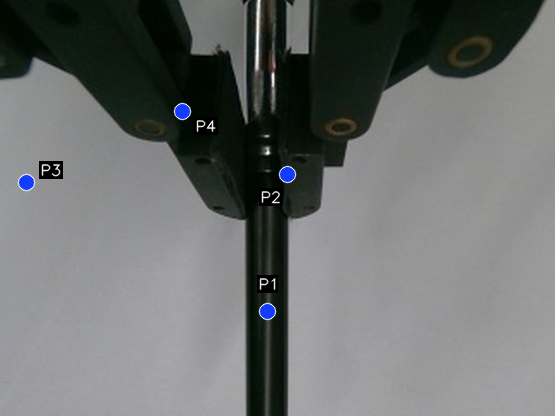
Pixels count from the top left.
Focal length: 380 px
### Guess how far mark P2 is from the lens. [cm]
7.9 cm

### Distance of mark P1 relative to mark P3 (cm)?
13.2 cm

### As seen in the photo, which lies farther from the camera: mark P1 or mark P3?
Mark P3

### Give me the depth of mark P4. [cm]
7.3 cm

